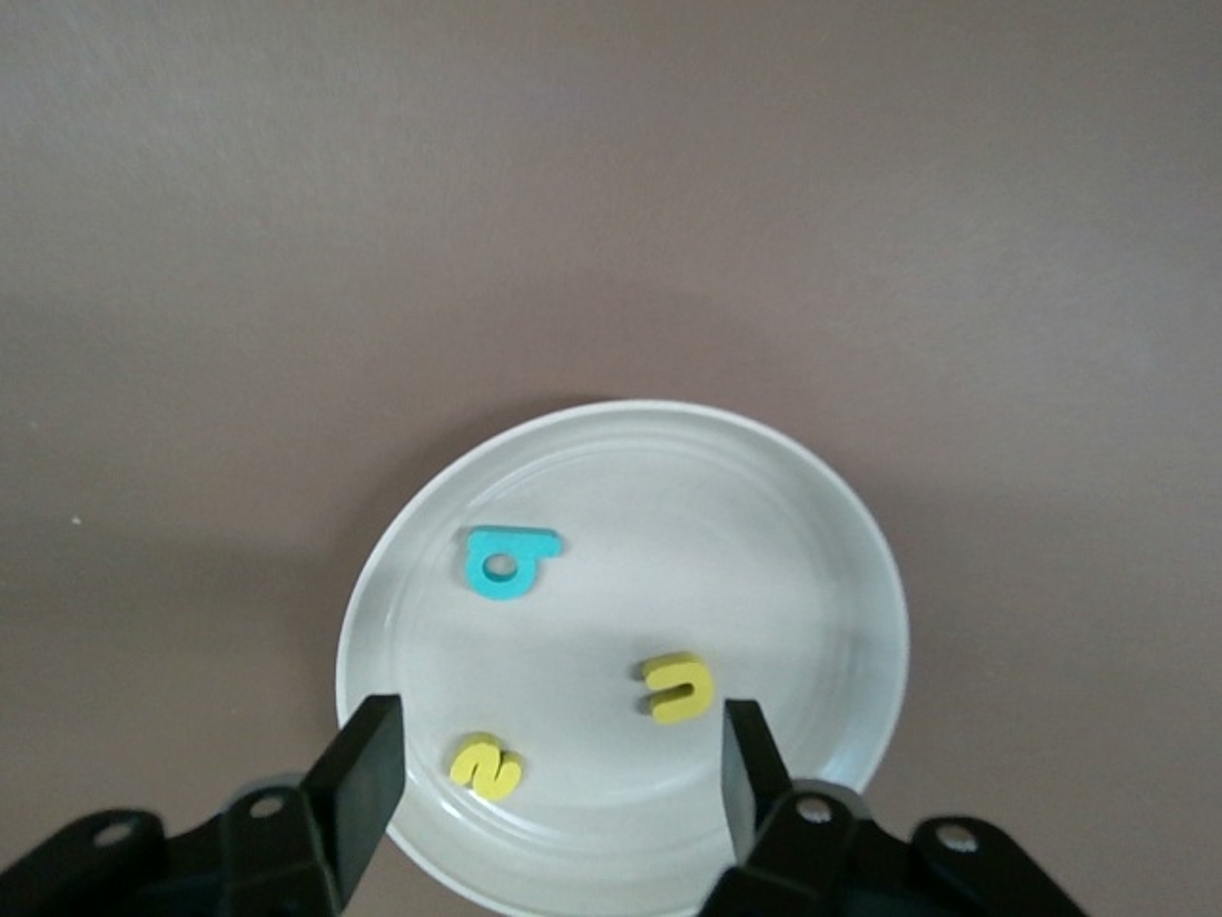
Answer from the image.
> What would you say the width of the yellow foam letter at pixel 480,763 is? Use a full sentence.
In reality, the yellow foam letter at pixel 480,763 is 25 mm wide.
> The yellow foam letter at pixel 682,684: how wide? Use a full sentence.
The width of the yellow foam letter at pixel 682,684 is 22 mm.
